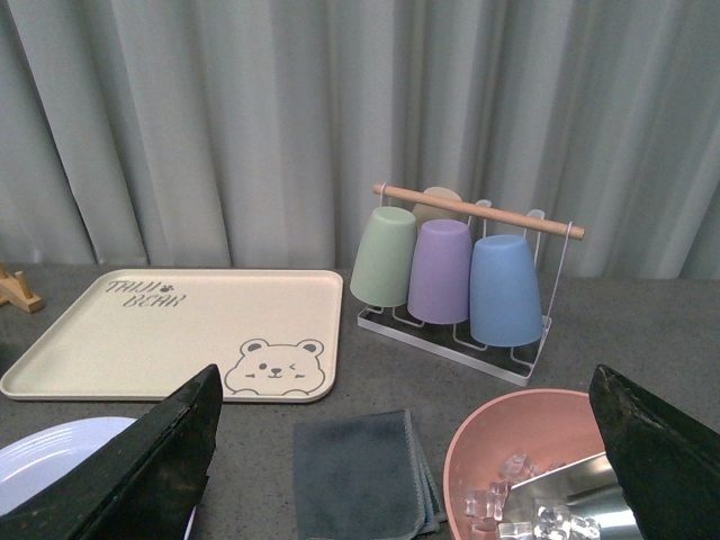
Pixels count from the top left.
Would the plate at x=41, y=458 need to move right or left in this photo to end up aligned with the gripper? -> right
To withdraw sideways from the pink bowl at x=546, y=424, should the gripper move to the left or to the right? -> left
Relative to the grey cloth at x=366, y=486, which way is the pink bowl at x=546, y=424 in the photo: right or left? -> right
